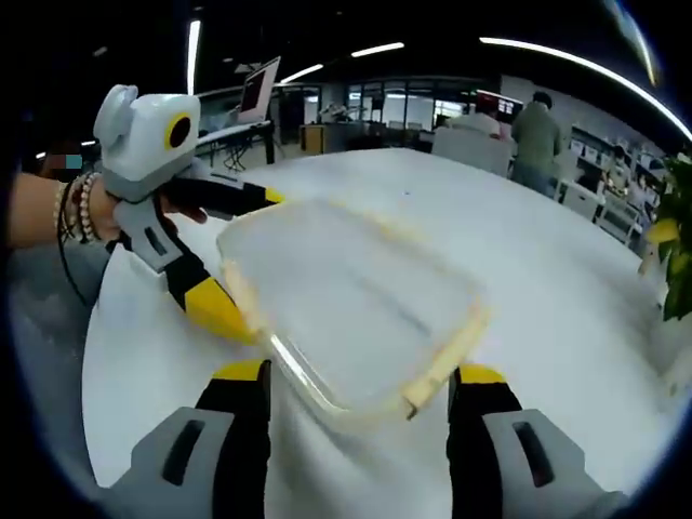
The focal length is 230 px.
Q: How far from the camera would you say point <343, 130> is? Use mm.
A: roughly 4468 mm
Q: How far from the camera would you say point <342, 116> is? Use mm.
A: roughly 4720 mm
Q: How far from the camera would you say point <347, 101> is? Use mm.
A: roughly 4891 mm
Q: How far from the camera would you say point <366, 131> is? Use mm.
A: roughly 4480 mm
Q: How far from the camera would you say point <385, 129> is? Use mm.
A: roughly 4442 mm
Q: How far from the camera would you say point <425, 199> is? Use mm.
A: roughly 414 mm
